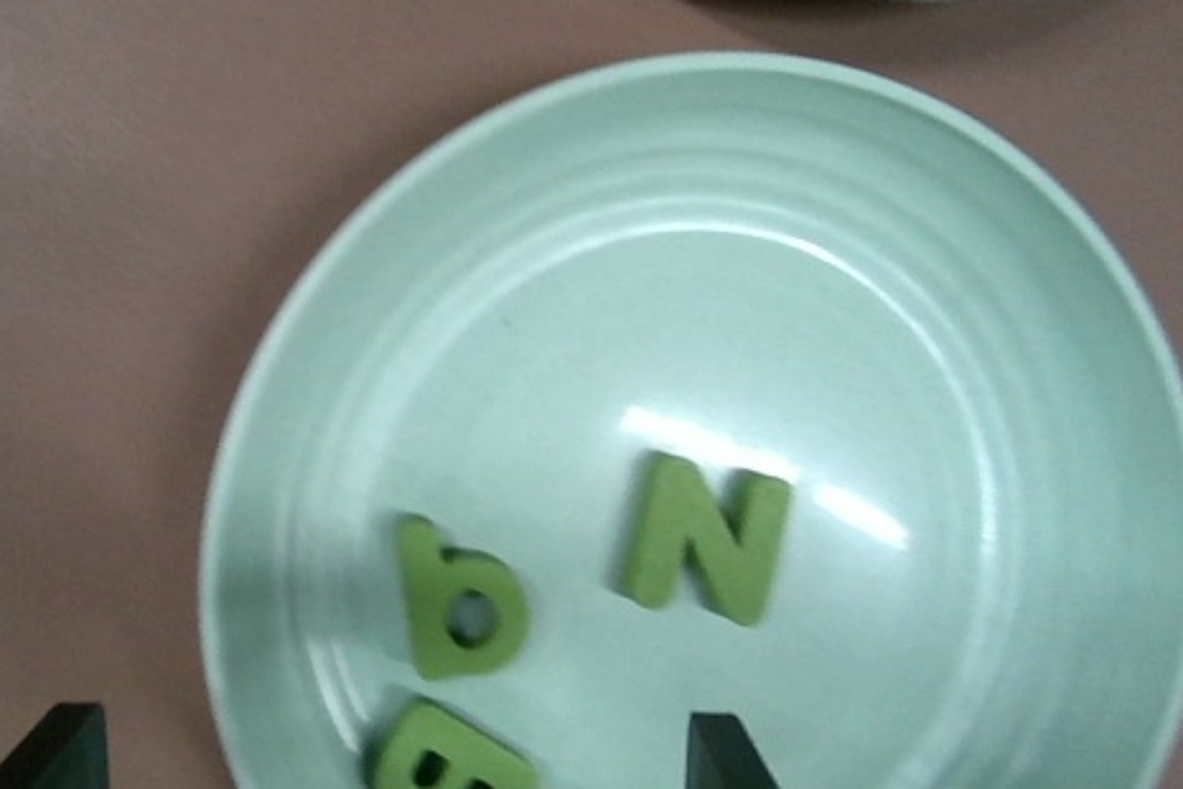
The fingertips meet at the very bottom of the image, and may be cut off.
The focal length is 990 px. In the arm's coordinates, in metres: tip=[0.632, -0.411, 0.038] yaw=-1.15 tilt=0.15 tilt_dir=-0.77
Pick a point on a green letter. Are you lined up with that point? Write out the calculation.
Green letter: pixel (443, 775)
Going straight down, the gripper lands at: (385, 688)
Gap right in the image ≈ 0.011 m
Gap up in the image ≈ -0.016 m
Image right, in the arm's axes = (cos(yaw), sin(yaw)) = (cos(-1.15), sin(-1.15)) = (0.408, -0.913)
Image up, in the arm's axes = (-sin(yaw), cos(yaw)) = (0.913, 0.408)
Move = gap right × image right + gap up × image up = 0.011 × (0.408, -0.913) + (-0.016) × (0.913, 0.408) = (-0.010, -0.017) m
Goal = tip + move = (0.632, -0.411) + (-0.010, -0.017) = (0.622, -0.428) m
Length of the move = √((-0.010)² + (-0.017)²) = 0.01972 m
Lined up (within 0.02 m)? 0.01972 < 0.02, so yes
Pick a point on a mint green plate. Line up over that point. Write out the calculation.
Mint green plate: pixel (777, 265)
Going straight down, the gripper lands at: (385, 688)
Gap right in the image ≈ 0.084 m
Gap up in the image ≈ 0.084 m
Image right, in the arm's axes = (cos(yaw), sin(yaw)) = (cos(-1.15), sin(-1.15)) = (0.408, -0.913)
Image up, in the arm's axes = (-sin(yaw), cos(yaw)) = (0.913, 0.408)
Move = gap right × image right + gap up × image up = 0.084 × (0.408, -0.913) + 0.084 × (0.913, 0.408) = (0.111, -0.042) m
Goal = tip + move = (0.632, -0.411) + (0.111, -0.042) = (0.743, -0.453) m
Length of the move = √(0.111² + (-0.042)²) = 0.119 m
Lined up to begin with (within 0.02 m)? 0.119 ≥ 0.02, so no
